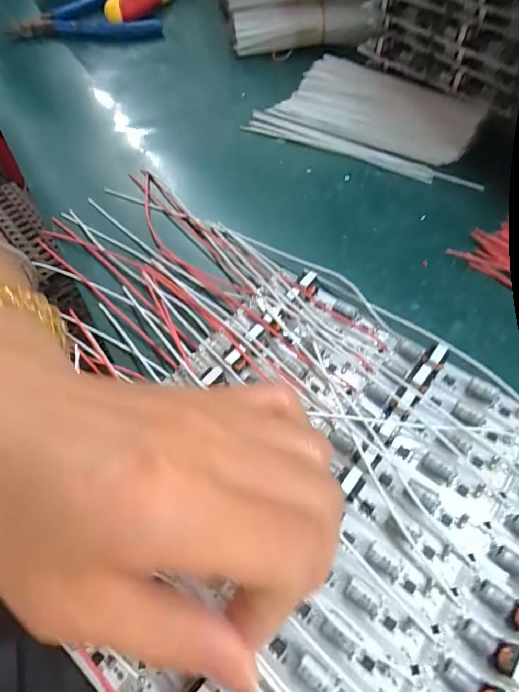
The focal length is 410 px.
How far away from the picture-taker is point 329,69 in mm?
319

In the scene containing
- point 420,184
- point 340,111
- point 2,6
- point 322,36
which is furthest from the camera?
point 2,6

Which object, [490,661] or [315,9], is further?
[315,9]

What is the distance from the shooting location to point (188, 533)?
94 mm

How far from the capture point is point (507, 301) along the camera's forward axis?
224 mm

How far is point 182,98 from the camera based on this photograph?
0.338 metres

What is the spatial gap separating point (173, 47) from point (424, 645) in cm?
44.9

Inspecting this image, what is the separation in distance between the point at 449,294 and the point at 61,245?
0.776 feet

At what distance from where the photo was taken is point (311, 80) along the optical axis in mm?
316

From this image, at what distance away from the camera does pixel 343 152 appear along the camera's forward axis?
28.9 cm

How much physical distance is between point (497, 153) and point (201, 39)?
0.853ft

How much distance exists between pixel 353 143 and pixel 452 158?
0.221 ft

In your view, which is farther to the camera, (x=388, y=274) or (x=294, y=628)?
(x=388, y=274)

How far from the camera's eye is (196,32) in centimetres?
35.3

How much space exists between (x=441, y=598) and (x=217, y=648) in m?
0.093

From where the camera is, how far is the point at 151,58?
14.25 inches

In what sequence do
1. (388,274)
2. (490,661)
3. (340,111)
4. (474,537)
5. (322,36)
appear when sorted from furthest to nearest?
(322,36), (340,111), (388,274), (474,537), (490,661)

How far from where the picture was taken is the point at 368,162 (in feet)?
0.934

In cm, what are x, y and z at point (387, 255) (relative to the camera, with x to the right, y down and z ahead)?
(7.6, -5.3, 24.1)

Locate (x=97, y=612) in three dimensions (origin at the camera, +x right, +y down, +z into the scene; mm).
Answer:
(-40, 66, 101)

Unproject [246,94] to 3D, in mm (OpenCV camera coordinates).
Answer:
(-10, -198, 322)

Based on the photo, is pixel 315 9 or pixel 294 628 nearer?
pixel 294 628

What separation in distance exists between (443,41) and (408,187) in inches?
4.51
